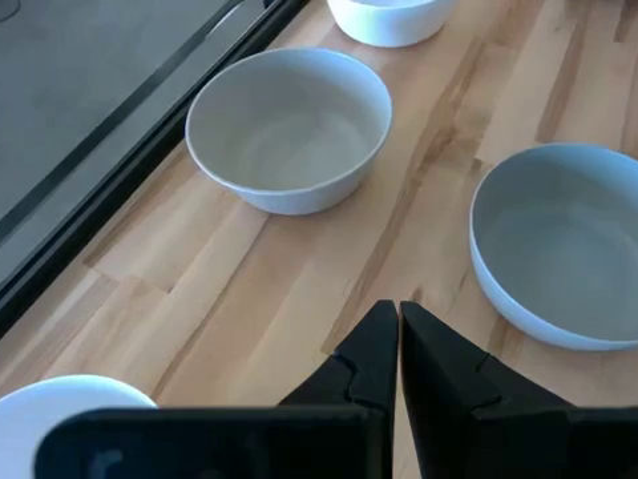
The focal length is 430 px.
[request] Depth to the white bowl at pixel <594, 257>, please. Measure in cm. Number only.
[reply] 34.6
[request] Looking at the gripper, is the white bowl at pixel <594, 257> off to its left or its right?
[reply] right
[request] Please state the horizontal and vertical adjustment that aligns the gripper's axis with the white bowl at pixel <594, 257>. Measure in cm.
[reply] 18.1 right, 7.2 down
